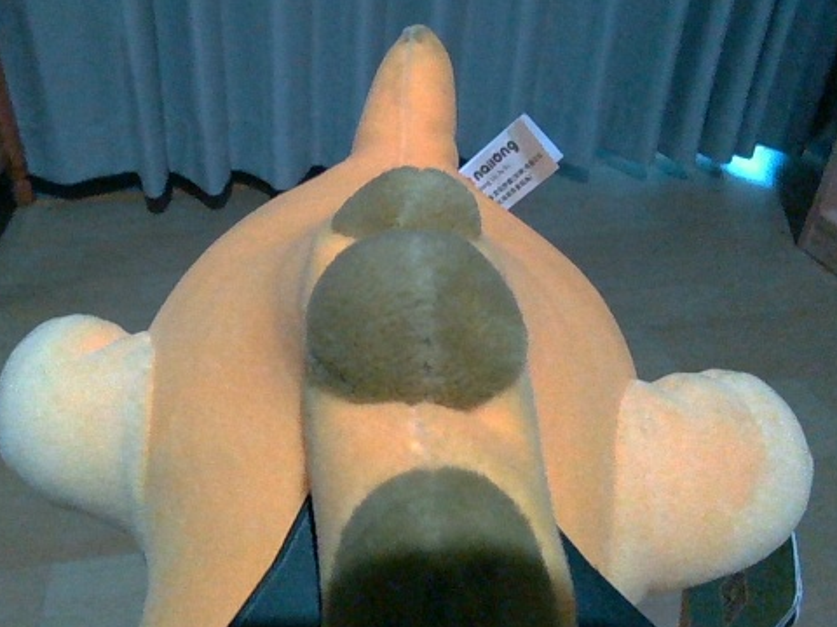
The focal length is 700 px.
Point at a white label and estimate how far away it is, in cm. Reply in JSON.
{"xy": [520, 159], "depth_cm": 21.4}
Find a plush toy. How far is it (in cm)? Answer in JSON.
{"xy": [384, 350], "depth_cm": 7.3}
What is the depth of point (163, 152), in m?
1.25
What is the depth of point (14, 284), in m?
1.07
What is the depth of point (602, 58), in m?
1.22
